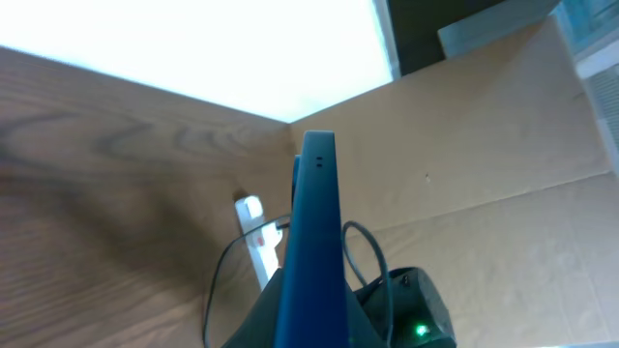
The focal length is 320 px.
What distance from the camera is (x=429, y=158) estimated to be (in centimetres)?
87.9

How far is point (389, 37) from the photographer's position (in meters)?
0.646

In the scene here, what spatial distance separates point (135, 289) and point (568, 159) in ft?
3.115

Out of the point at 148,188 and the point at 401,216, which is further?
the point at 401,216

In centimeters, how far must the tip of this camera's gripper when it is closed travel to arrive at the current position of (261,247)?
51.3

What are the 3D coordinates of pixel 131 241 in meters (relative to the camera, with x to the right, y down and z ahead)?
(-0.224, 0.083, 0.387)

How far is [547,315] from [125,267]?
98.3 cm

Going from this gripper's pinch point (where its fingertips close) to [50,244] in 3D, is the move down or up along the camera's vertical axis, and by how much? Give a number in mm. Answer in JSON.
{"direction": "down", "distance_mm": 35}

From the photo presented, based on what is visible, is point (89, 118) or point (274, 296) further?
point (89, 118)

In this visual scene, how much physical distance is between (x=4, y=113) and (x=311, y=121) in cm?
76.8

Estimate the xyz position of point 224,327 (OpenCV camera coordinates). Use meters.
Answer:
(-0.136, 0.240, 0.490)

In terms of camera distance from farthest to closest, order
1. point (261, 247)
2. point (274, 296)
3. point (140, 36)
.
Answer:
1. point (261, 247)
2. point (140, 36)
3. point (274, 296)

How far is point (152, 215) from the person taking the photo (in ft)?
1.413

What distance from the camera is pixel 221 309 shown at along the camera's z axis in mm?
497

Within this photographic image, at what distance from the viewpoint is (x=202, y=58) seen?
47.5 centimetres

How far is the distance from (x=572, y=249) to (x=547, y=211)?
11.1 centimetres

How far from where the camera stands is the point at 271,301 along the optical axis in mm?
71

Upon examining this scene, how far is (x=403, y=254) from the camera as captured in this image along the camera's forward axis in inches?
36.39

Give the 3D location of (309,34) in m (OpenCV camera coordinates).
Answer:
(-0.005, -0.226, 0.505)

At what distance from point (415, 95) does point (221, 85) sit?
1.787 feet

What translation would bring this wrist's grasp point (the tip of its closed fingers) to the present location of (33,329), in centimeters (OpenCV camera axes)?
(-24.4, 10.3, 17.9)

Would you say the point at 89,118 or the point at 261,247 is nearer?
the point at 89,118

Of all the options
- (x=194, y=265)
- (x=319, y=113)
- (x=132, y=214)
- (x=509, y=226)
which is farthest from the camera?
(x=319, y=113)

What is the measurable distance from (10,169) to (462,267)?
0.952 m

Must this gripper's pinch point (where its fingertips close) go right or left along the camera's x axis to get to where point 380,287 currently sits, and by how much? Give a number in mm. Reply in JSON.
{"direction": "right", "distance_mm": 62}

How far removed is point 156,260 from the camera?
1.355 feet

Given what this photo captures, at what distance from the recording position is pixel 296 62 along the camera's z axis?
59.3 cm
